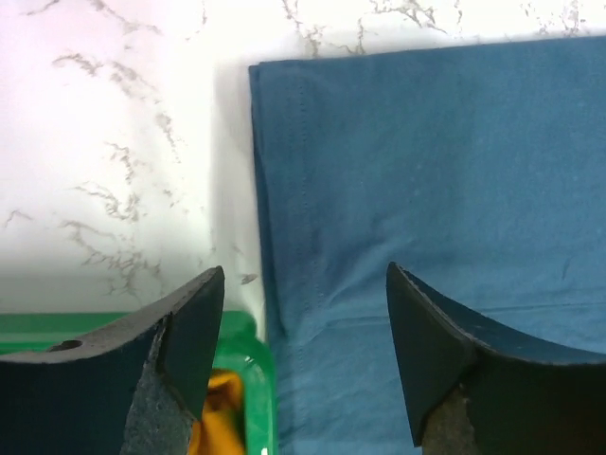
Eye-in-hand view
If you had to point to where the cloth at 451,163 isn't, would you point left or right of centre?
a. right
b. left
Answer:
b. left
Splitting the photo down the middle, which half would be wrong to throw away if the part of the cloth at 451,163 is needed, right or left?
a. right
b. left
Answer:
a. right
